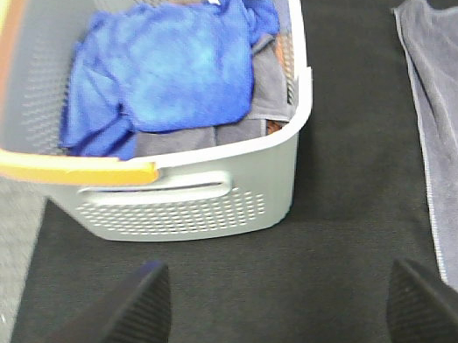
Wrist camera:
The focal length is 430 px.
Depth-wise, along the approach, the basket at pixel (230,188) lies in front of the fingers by 0.229m.
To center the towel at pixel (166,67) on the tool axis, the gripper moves 0.116m left and 0.017m up.
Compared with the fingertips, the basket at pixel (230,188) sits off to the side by 0.036m left.
